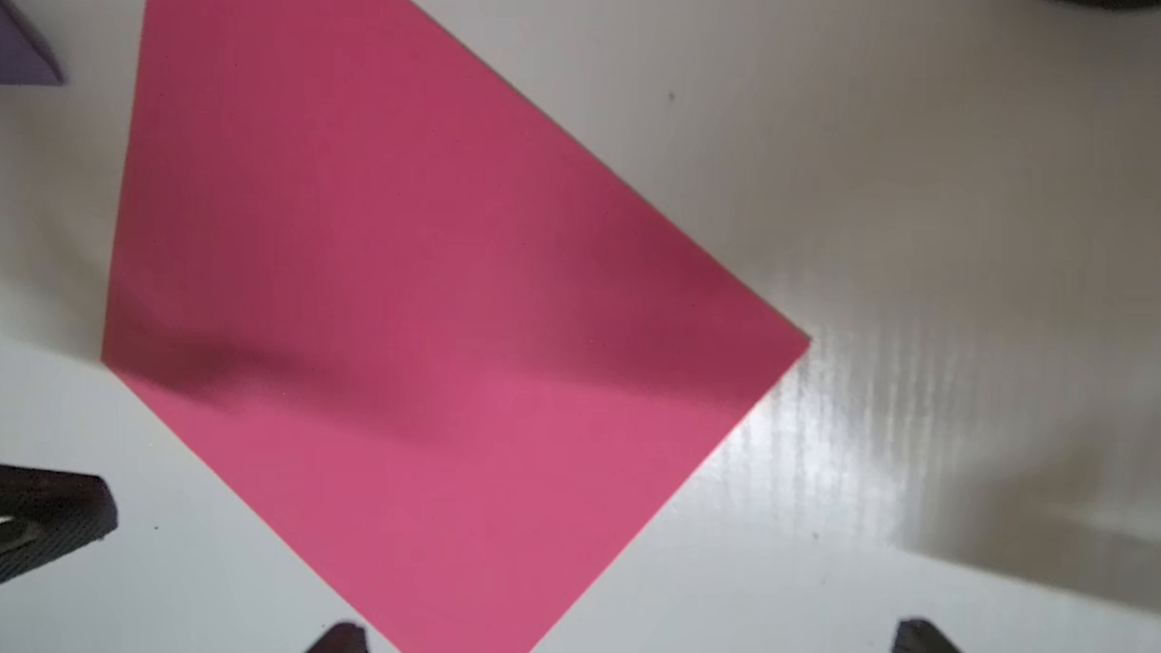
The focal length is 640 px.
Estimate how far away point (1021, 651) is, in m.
0.107
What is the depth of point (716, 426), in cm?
11.4
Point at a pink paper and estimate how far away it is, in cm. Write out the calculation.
Location: (446, 350)
Endpoints: (135, 99), (640, 528)
Size in the image = sqrt((640 - 135)^2 + (528 - 99)^2) = 663 px
Real size: about 13.7 cm
Depth = focal length * real size / size in the image = 640 * 13.7 / 663 = 13.2 cm
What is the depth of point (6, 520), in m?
0.165
